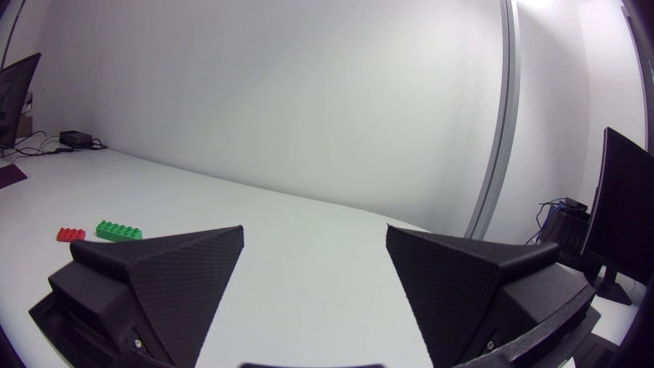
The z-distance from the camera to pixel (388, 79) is 72.2 centimeters.
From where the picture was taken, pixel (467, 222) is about 83.5 centimeters away.
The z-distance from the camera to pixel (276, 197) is 72.1 centimeters.
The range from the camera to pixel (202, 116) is 74.6 centimeters.
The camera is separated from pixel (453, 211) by 82.3 centimeters.
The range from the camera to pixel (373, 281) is 38.5 centimeters.
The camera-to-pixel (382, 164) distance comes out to 78.4 centimeters.
